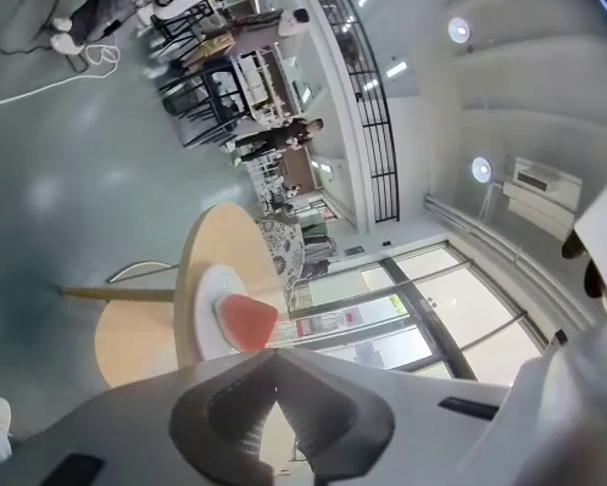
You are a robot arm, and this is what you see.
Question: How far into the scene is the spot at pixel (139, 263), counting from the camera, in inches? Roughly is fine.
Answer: 28in

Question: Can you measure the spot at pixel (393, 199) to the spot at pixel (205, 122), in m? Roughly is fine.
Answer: 4.36m

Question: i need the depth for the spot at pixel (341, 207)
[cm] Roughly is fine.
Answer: 534cm

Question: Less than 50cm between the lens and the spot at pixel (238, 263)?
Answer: yes

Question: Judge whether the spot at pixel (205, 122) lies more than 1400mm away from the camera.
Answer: yes

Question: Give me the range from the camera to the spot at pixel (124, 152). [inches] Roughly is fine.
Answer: 28in

